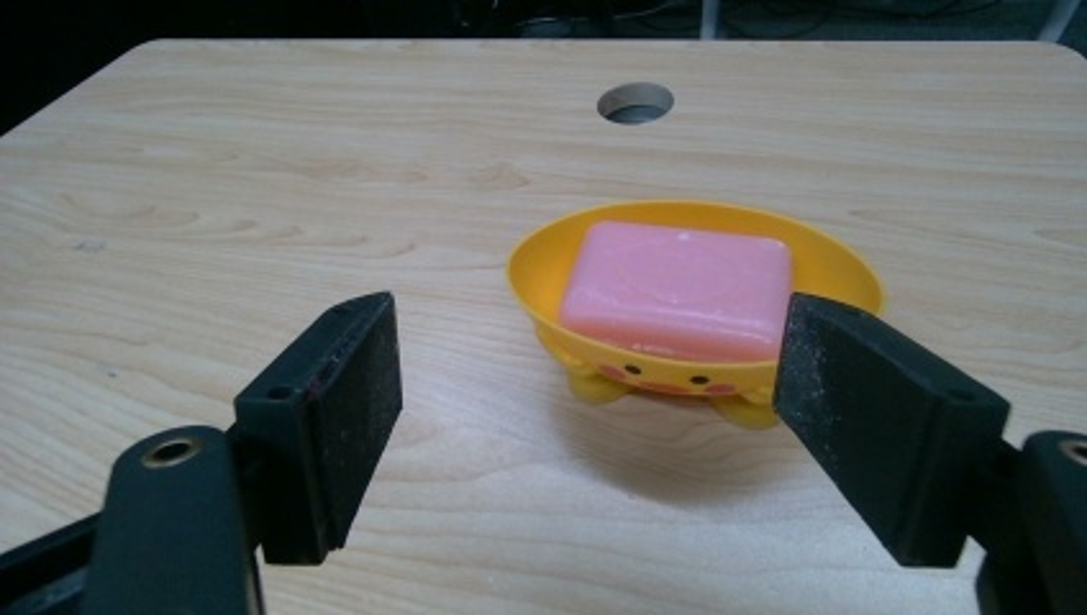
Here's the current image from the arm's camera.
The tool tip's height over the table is 11.3 centimeters.
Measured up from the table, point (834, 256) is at 5.2 centimeters.
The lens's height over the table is 20.5 centimeters.
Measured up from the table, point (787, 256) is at 5.2 centimeters.
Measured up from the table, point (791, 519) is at 0.0 centimeters.
